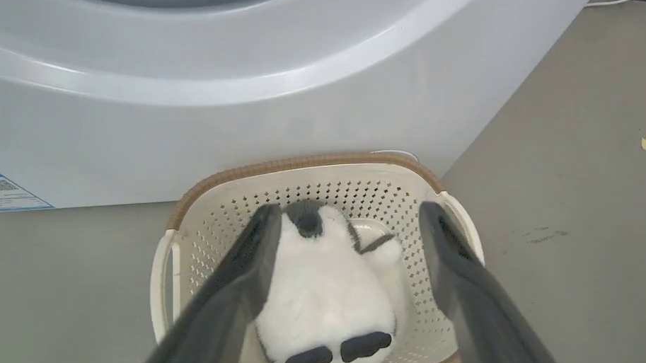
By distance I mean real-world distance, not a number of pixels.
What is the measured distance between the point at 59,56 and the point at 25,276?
0.336m

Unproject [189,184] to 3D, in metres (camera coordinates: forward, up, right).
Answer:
(0.439, -0.004, -0.164)

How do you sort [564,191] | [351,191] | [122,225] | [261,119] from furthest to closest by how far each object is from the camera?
[564,191]
[122,225]
[351,191]
[261,119]

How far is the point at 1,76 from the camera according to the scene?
0.266m

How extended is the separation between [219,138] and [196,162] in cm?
5.6

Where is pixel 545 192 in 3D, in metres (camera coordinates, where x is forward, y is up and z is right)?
(0.567, -0.019, 0.386)

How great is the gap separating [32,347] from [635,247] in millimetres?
900

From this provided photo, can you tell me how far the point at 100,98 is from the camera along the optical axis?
29.5 cm

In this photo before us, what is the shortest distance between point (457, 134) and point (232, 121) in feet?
0.808

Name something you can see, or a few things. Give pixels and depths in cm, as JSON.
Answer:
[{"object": "plush", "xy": [326, 294], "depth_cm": 34.3}]

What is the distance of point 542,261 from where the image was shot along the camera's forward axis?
0.509 metres

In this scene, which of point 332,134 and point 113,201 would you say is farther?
point 113,201

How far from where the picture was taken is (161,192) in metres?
0.452

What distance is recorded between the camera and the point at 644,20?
0.814m

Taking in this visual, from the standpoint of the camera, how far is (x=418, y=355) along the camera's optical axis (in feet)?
1.112

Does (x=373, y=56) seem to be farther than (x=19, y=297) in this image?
No

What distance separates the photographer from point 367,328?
1.102 ft

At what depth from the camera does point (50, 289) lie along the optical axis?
45.3 cm
